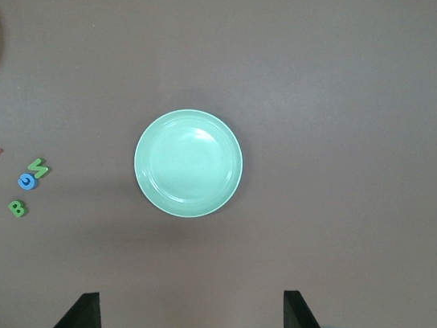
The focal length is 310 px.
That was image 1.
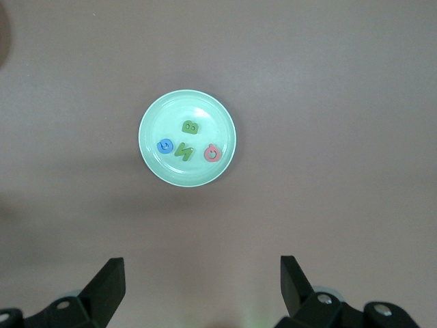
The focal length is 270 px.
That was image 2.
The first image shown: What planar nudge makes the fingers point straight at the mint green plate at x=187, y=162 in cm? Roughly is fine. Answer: Move the gripper 3 centimetres left and 5 centimetres up.
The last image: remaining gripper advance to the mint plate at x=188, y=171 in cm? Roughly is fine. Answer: 41 centimetres from the fingertips.
